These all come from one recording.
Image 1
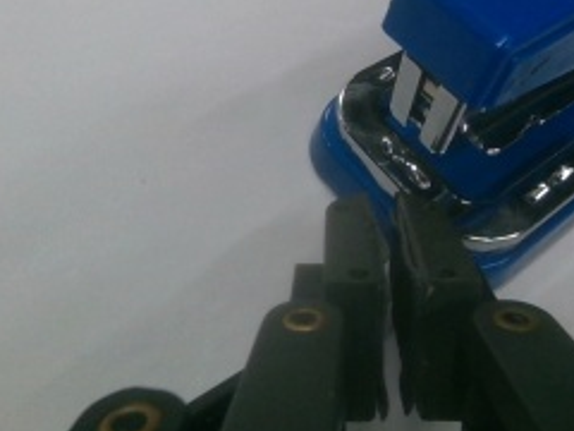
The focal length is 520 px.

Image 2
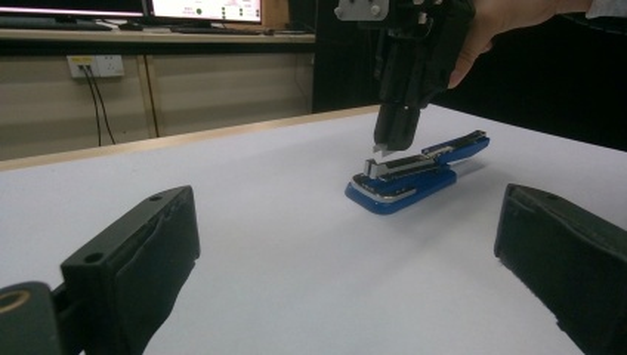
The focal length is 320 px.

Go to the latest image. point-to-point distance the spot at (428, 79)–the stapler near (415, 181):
10.9 centimeters
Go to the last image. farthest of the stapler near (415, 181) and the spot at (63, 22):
the spot at (63, 22)
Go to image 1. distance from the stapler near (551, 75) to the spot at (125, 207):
9.3 centimeters
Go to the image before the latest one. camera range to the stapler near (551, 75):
8.7 centimeters
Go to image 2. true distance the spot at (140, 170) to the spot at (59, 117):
111.0 centimeters
